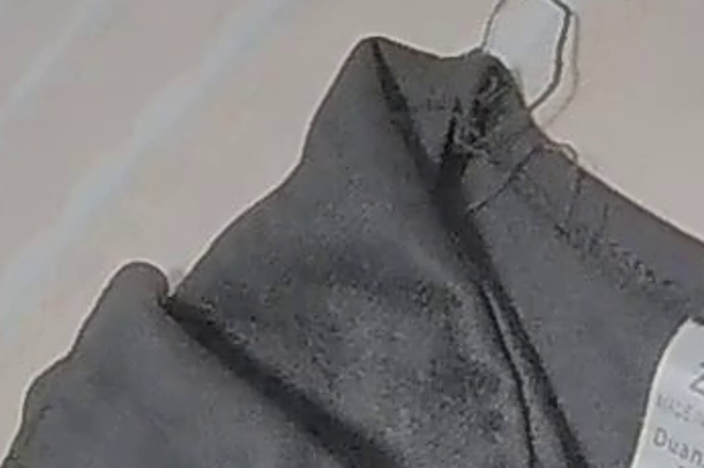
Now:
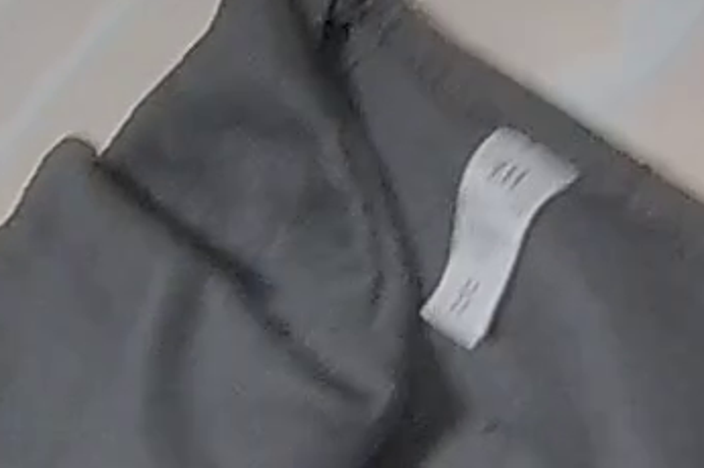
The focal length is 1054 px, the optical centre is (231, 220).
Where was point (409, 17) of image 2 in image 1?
[545, 156]
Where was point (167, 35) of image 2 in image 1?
[241, 150]
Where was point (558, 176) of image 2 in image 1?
out of view
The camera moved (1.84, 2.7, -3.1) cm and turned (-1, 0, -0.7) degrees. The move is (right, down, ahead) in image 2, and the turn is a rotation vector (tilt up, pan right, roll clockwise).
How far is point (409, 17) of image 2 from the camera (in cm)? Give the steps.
In image 1: (545, 156)
Lens distortion: too large to triangulate
Depth ≈ 20.5 cm
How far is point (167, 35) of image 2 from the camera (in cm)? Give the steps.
In image 1: (241, 150)
Lens distortion: small
Corrected for the turn = (241, 150) rotated by (1, 0, 0.7) degrees = (242, 132)
Shift in y = 132 - 35 = 97 px
Pixels from centre = 132 - 220 = -88 px
Depth = (focal length × move down - pixels from centre × move ahead) / shift = (1054 × 2.7 - (-88) × (-3.1)) / 97 = (2845.8 - 272.8) / 97 = 2573 / 97 = 26.5 cm
